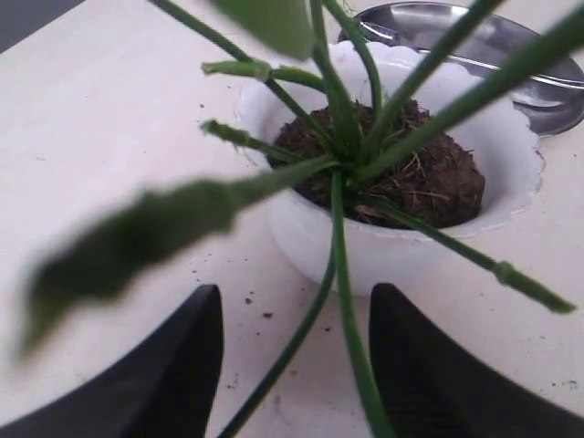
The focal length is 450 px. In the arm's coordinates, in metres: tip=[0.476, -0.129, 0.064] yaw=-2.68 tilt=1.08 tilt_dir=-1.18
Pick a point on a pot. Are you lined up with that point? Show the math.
Pot: pixel (401, 255)
Going straight down, the gripper lands at: (266, 417)
Gap right in the picture ≈ 0.044 m
Gap up in the picture ≈ 0.039 m
Picture right, in the arm's axes = (cos(yaw), sin(yaw)) = (cos(-2.68), sin(-2.68)) = (-0.895, -0.445)
Picture up, in the arm's axes = (-sin(yaw), cos(yaw)) = (0.445, -0.895)
Move = gap right × picture right + gap up × picture up = 0.044 × (-0.895, -0.445) + 0.039 × (0.445, -0.895) = (-0.022, -0.054) m
New position = tip + move = (0.476, -0.129) + (-0.022, -0.054) = (0.454, -0.183) m
Length of the move = √((-0.022)² + (-0.054)²) = 0.058 m
Lined up (within 0.02 m)? 0.058 ≥ 0.02, so no
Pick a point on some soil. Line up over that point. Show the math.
Soil: pixel (430, 178)
Going straight down, the gripper lands at: (266, 417)
Gap right in the picture ≈ 0.062 m
Gap up in the picture ≈ 0.081 m
Picture right, in the arm's axes = (cos(yaw), sin(yaw)) = (cos(-2.68), sin(-2.68)) = (-0.895, -0.445)
Picture up, in the arm's axes = (-sin(yaw), cos(yaw)) = (0.445, -0.895)
Move = gap right × picture right + gap up × picture up = 0.062 × (-0.895, -0.445) + 0.081 × (0.445, -0.895) = (-0.019, -0.100) m
New position = tip + move = (0.476, -0.129) + (-0.019, -0.100) = (0.457, -0.229) m
Length of the move = √((-0.019)² + (-0.100)²) = 0.102 m
Lined up before moving (within 0.02 m)? 0.102 ≥ 0.02, so no
